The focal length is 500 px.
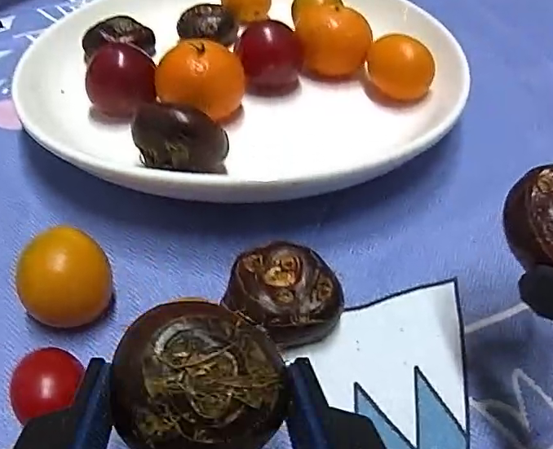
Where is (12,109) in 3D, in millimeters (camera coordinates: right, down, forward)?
(-165, -76, 282)

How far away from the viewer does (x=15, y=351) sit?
0.169m

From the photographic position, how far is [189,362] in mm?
103

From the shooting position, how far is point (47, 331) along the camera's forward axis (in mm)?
176

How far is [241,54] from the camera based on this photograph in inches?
10.18

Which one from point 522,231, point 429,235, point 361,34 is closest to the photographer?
point 522,231

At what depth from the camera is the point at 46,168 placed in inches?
9.51

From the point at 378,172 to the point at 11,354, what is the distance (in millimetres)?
163

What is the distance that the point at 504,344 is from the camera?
178mm

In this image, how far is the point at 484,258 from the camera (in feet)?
0.676

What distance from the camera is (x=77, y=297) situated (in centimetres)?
16.3

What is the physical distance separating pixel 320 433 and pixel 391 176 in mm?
169

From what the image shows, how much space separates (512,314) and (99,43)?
27.0 centimetres

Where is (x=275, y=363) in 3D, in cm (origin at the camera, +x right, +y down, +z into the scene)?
(0.0, 3.2, 11.2)

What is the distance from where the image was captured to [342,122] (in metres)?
0.259

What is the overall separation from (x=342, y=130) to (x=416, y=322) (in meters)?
0.111

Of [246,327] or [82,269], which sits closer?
[246,327]

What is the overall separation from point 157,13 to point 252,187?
8.76 inches

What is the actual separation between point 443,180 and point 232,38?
16.3cm

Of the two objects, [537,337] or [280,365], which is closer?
[280,365]

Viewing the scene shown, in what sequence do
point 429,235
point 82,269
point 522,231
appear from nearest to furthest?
point 522,231 → point 82,269 → point 429,235

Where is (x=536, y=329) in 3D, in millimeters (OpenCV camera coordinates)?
(108, 41, 182)

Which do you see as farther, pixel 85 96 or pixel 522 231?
pixel 85 96
